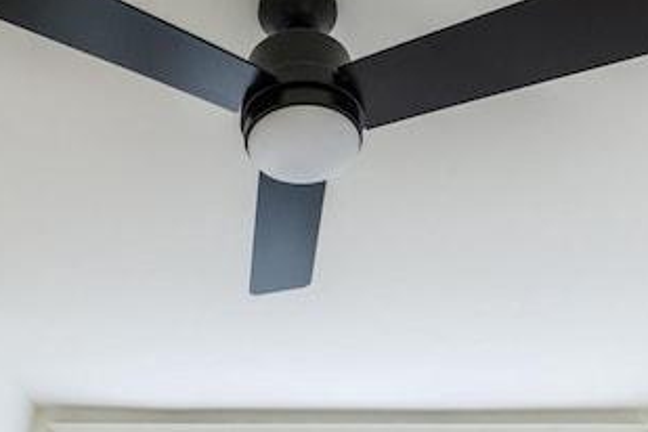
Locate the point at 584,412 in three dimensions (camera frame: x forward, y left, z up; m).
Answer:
(3.06, -1.16, -0.86)

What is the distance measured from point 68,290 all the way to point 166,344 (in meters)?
0.47

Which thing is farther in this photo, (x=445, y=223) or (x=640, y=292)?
(x=640, y=292)

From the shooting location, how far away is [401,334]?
2.29 meters

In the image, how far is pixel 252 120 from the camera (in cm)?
100

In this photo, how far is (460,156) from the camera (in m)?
1.52

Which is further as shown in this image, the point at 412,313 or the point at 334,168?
the point at 412,313

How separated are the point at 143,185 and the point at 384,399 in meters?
1.68

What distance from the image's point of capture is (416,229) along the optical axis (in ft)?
5.80

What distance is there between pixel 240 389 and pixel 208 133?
60.5 inches

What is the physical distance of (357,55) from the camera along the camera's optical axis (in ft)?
4.10

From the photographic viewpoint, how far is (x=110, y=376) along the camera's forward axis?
100 inches

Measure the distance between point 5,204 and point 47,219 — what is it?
0.11 m

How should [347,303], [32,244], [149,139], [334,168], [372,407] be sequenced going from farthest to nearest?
[372,407], [347,303], [32,244], [149,139], [334,168]

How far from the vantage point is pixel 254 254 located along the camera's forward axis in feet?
4.57

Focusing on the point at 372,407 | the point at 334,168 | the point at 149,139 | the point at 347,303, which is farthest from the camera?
the point at 372,407

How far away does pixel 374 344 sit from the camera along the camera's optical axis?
7.71ft

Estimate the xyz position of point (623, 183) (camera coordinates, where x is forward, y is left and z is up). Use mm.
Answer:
(1638, -751, 90)

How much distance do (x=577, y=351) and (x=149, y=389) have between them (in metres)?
1.67

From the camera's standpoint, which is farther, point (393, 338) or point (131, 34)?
point (393, 338)

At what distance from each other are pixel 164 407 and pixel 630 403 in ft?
6.71

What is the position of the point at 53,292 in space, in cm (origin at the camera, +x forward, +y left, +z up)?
(197, 85, -23)

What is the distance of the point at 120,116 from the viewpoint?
4.43 ft
